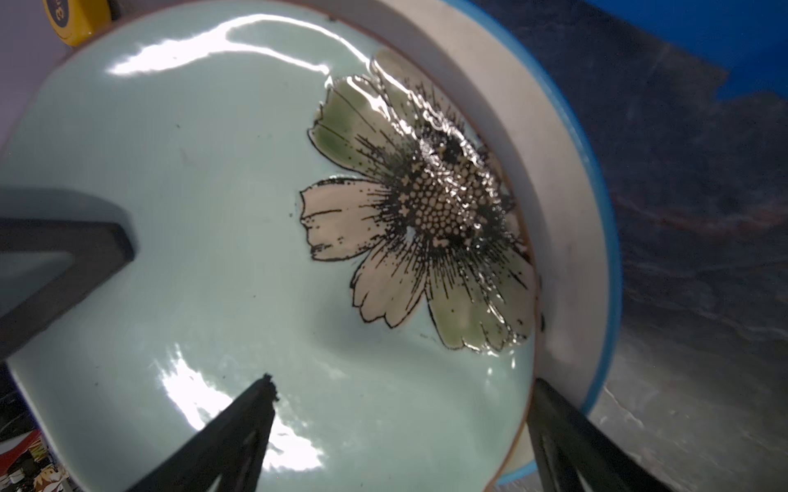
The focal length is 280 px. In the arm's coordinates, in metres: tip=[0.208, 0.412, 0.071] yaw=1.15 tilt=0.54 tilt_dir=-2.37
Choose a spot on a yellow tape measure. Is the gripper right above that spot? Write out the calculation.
Yellow tape measure: pixel (78, 17)
Where the gripper would land: (412, 369)
Gap right in the picture ≈ -0.292 m
Gap up in the picture ≈ 0.167 m
Picture right, in the arm's axes = (cos(yaw), sin(yaw)) = (cos(1.15), sin(1.15)) = (0.408, 0.913)
Picture up, in the arm's axes = (-sin(yaw), cos(yaw)) = (-0.913, 0.408)
Move = gap right · picture right + gap up · picture up = -0.292 · (0.408, 0.913) + 0.167 · (-0.913, 0.408) = (-0.272, -0.198) m
Target = tip + move = (0.208, 0.412) + (-0.272, -0.198) = (-0.064, 0.214) m
Length of the move = √((-0.272)² + (-0.198)²) = 0.336 m
Lined up (within 0.02 m)? 0.336 ≥ 0.02, so no
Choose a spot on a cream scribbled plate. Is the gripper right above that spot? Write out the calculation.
Cream scribbled plate: pixel (310, 193)
Where the gripper would land: (412, 369)
Gap right in the picture ≈ -0.039 m
Gap up in the picture ≈ 0.061 m
Picture right, in the arm's axes = (cos(yaw), sin(yaw)) = (cos(1.15), sin(1.15)) = (0.408, 0.913)
Picture up, in the arm's axes = (-sin(yaw), cos(yaw)) = (-0.913, 0.408)
Move = gap right · picture right + gap up · picture up = -0.039 · (0.408, 0.913) + 0.061 · (-0.913, 0.408) = (-0.072, -0.011) m
Target = tip + move = (0.208, 0.412) + (-0.072, -0.011) = (0.136, 0.401) m
Length of the move = √((-0.072)² + (-0.011)²) = 0.073 m
Lined up (within 0.02 m)? 0.073 ≥ 0.02, so no
